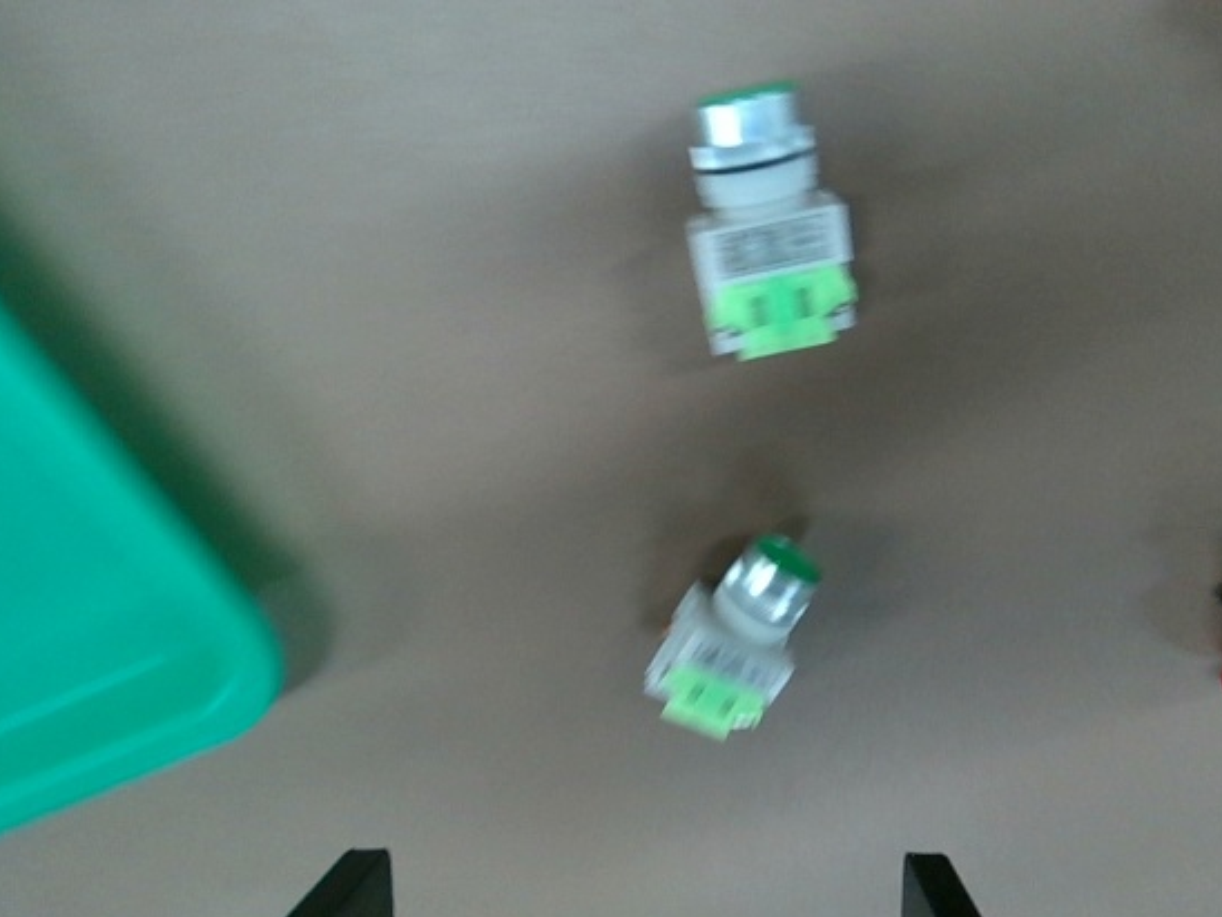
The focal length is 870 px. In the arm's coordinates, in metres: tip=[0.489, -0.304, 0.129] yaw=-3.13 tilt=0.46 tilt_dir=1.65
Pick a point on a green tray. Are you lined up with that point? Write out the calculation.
Green tray: at (130, 659)
Spot straight below the gripper: (655, 522)
Error right in the image ≈ -0.182 m
Error up in the image ≈ -0.043 m
Image right, in the arm's axes = (cos(yaw), sin(yaw)) = (cos(-3.13), sin(-3.13)) = (-1.000, -0.012)
Image up, in the arm's axes = (-sin(yaw), cos(yaw)) = (0.012, -1.000)
Move = error right · image right + error up · image up = -0.182 · (-1.000, -0.012) + (-0.043) · (0.012, -1.000) = (0.181, 0.045) m
New position = tip + move = (0.489, -0.304) + (0.181, 0.045) = (0.670, -0.259) m
Length of the move = √(0.181² + 0.045²) = 0.187 m
Lined up (within 0.02 m)? 0.187 ≥ 0.02, so no
